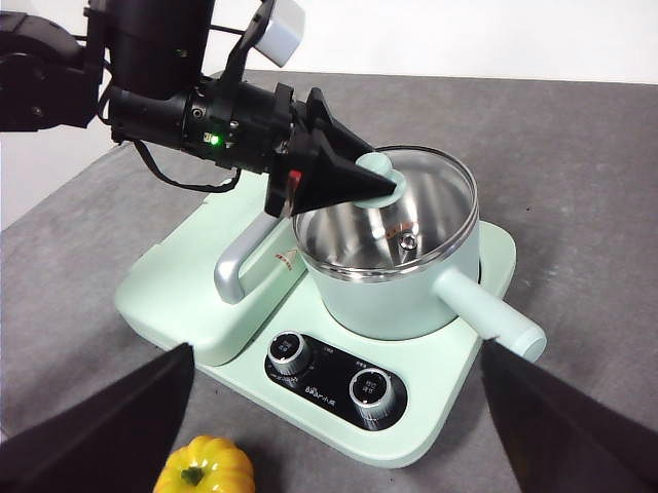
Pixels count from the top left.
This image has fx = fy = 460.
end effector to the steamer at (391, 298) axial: 212 mm
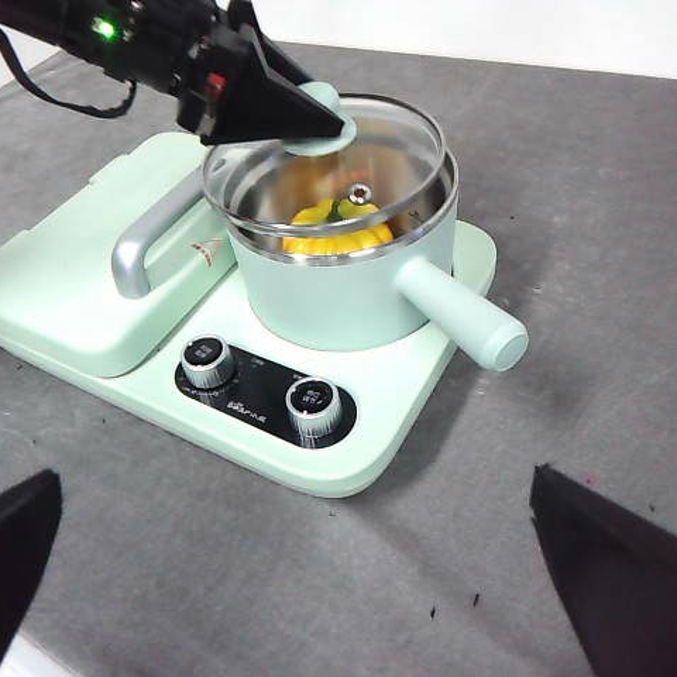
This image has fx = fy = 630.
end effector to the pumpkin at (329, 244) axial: 267 mm
